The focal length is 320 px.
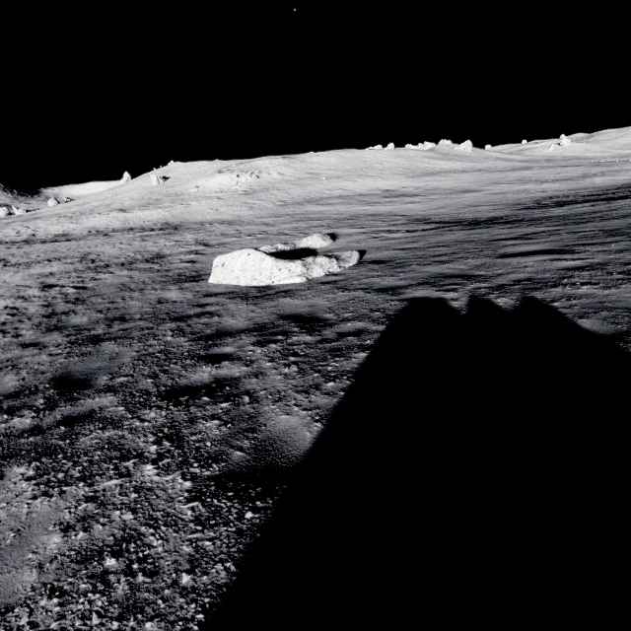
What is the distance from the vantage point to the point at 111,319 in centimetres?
897

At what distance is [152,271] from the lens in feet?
50.3

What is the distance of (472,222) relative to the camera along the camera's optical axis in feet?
59.3

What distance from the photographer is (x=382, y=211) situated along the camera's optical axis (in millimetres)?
28469

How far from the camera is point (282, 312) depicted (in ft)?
23.7

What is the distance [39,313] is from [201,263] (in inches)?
265

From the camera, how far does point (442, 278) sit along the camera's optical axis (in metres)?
7.80

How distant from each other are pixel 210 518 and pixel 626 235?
41.1 ft

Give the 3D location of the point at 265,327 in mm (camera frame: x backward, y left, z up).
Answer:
(-6367, 1005, -249)

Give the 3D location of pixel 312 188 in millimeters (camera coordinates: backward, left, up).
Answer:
(-48469, 530, 19463)

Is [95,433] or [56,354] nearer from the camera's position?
[95,433]

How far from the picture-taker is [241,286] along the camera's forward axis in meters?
10.8

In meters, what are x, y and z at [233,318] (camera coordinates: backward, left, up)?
(-7.29, 1.90, -0.08)

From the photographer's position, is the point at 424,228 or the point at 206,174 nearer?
the point at 424,228

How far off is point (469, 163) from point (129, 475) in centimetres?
7796

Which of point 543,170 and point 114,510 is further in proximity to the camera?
point 543,170

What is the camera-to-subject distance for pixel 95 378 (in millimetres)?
5293

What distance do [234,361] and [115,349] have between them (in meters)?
3.15

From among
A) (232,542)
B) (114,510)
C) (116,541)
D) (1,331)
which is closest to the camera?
(232,542)

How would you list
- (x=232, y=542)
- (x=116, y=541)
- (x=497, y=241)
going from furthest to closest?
(x=497, y=241) → (x=116, y=541) → (x=232, y=542)

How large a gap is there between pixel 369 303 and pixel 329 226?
17.8 metres

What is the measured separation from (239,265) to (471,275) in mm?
7350

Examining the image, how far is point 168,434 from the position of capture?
11.4 feet
